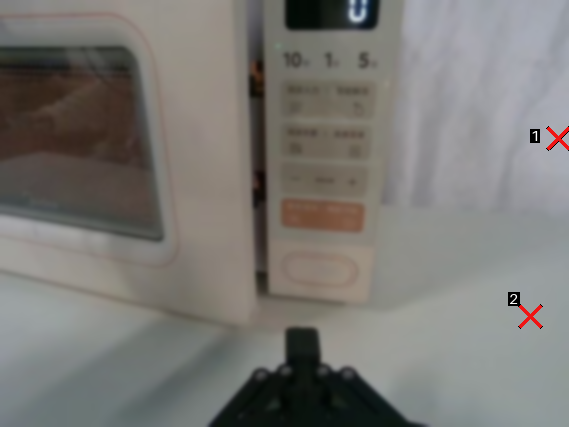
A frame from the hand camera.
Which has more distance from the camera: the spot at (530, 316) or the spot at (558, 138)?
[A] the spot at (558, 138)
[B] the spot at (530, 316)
[A] the spot at (558, 138)
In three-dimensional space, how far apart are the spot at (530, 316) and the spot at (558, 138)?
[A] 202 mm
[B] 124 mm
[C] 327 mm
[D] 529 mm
[C] 327 mm
